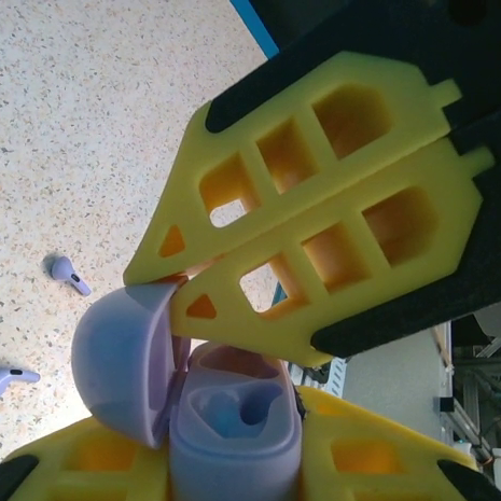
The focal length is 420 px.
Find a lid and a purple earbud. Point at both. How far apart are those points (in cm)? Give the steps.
Lid: at (129, 361), depth ≈ 6.0 cm
Purple earbud: at (63, 272), depth ≈ 27.6 cm
Gap in the image plane ≈ 9.5 cm
Depth gap = 27.6 - 6.0 = 21.6 cm
Distance = √(gap in the image plane² + depth gap²) = √(9.5² + 21.6²) = 23.6 cm
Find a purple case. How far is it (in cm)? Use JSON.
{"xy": [223, 401], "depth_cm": 7.1}
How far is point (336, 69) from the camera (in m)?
0.065
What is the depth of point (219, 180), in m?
0.079
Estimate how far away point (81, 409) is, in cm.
27.6
